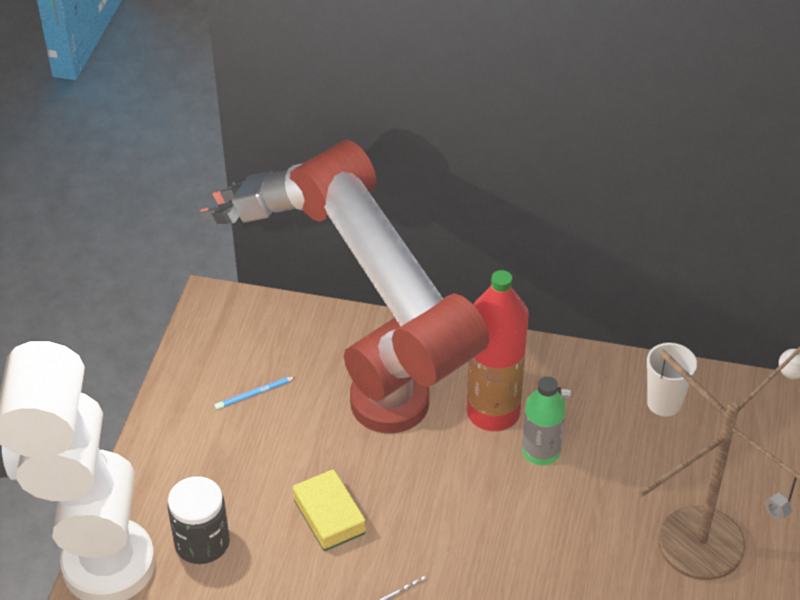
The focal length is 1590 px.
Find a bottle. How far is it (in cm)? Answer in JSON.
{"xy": [499, 358], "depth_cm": 243.5}
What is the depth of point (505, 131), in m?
2.747
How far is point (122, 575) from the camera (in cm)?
233.8
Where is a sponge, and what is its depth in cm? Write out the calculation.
Pixel: (329, 510)
Edge pixels: (311, 479), (347, 541)
Span in pixels = √((347 - 311)² + (541 - 479)²) = 72 px
Real span ≈ 11.4 cm
Distance = focal length · real span / span in pixels = 1590 · 11.4 / 72 = 251.8 cm
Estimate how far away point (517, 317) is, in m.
2.397
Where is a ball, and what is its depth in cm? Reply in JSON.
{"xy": [791, 366], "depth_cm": 222.5}
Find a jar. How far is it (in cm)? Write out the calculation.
Pixel: (198, 520)
Edge pixels: (192, 477), (204, 563)
Span in pixels = √((204 - 192)² + (563 - 477)²) = 87 px
Real span ≈ 13.4 cm
Distance = focal length · real span / span in pixels = 1590 · 13.4 / 87 = 244.9 cm
